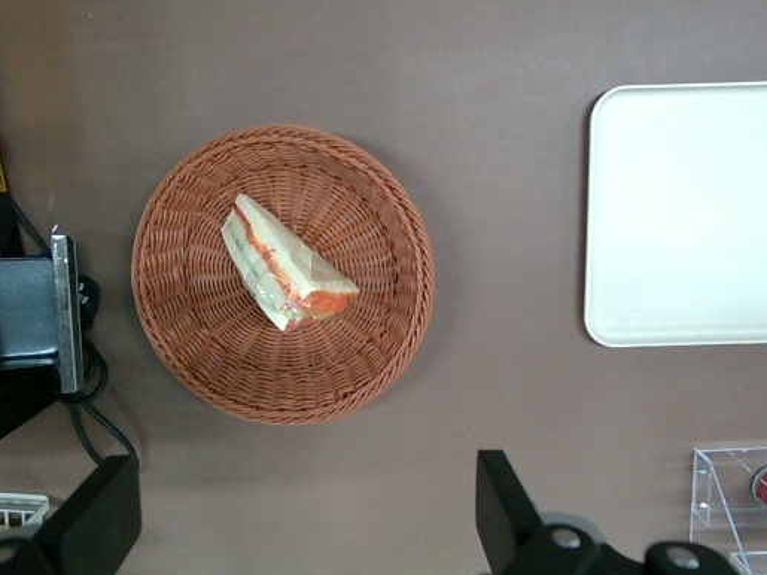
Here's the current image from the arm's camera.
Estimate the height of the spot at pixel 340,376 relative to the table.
about 28 mm

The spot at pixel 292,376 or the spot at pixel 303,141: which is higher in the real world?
the spot at pixel 303,141

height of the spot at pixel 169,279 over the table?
about 30 mm

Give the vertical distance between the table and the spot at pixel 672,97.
about 0 mm

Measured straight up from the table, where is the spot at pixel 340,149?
about 58 mm

